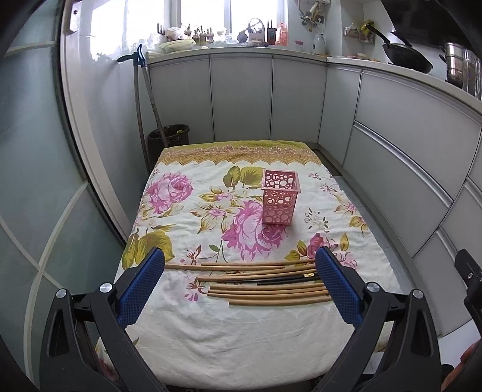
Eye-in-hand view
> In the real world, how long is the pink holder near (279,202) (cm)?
12.2 cm.
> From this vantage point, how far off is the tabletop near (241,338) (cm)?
22.6 cm.
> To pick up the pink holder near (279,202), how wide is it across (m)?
0.069 m.
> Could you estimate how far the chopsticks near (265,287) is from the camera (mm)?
295 mm.
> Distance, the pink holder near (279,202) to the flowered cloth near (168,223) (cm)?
26.0 cm.
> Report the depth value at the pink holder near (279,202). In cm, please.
37.9 cm.
